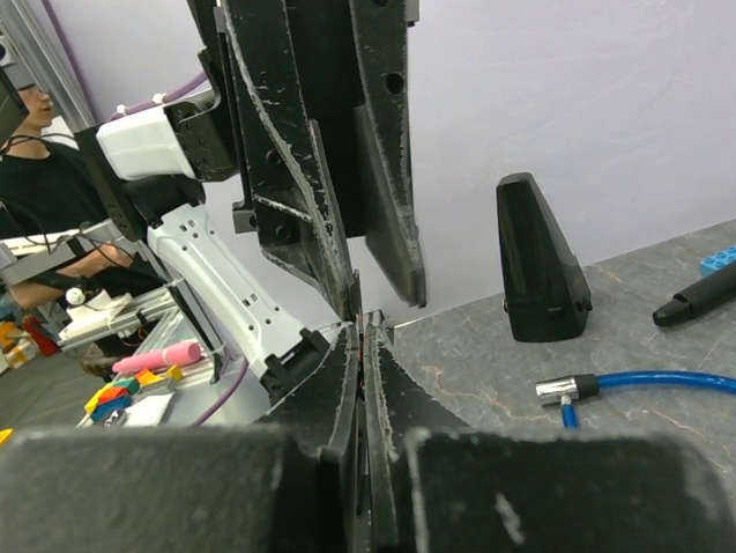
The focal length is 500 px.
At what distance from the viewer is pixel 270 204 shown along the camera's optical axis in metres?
0.197

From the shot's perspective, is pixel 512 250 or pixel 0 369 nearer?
pixel 512 250

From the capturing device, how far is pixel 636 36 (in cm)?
66.6

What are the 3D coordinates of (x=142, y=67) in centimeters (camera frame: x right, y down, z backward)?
(-32.2, -29.8, -71.0)

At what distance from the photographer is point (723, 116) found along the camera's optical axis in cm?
70.3

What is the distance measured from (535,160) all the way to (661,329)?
1.004ft

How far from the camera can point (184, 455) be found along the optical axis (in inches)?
1.30

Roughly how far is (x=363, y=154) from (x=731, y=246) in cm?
60.9

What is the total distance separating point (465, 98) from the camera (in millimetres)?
709

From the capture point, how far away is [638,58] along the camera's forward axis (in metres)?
0.677

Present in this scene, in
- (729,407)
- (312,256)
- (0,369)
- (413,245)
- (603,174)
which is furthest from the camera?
(0,369)

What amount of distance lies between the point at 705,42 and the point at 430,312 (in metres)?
0.544

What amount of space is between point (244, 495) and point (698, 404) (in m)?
0.536

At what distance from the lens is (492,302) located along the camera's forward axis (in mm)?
744

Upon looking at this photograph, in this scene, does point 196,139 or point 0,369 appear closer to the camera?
point 196,139

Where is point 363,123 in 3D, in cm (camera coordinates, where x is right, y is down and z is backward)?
(-0.2, -5.3, -17.2)

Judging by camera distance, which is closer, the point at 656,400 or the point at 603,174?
the point at 656,400

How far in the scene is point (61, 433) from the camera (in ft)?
0.112

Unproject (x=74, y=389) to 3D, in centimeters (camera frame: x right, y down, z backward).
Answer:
(-186.3, 71.5, -314.2)

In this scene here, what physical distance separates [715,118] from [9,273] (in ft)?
3.561

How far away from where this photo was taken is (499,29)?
67.0 cm

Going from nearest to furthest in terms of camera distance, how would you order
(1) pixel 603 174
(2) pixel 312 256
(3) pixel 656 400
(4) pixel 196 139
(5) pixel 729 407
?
1. (2) pixel 312 256
2. (4) pixel 196 139
3. (5) pixel 729 407
4. (3) pixel 656 400
5. (1) pixel 603 174
